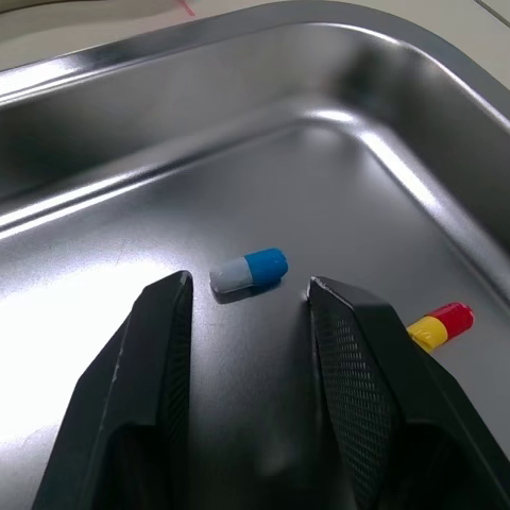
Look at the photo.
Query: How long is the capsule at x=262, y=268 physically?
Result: 2.0 cm
